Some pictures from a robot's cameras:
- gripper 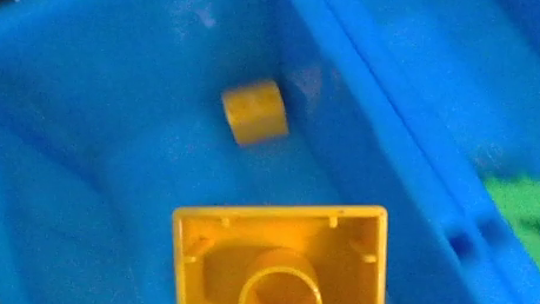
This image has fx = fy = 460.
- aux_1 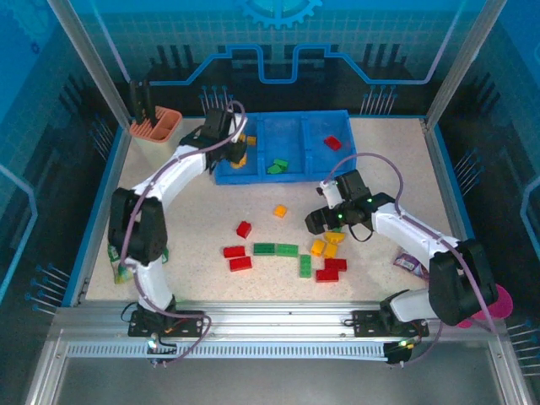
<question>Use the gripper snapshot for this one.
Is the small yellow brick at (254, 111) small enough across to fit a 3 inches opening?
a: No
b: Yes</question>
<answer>b</answer>
